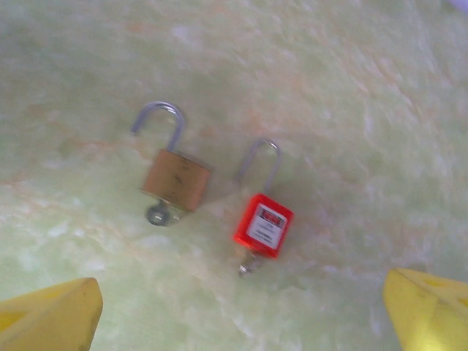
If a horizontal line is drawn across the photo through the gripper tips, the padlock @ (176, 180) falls above it.
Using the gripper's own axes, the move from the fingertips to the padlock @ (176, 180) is 5.1 cm to the left, 3.0 cm down and 14.1 cm forward.
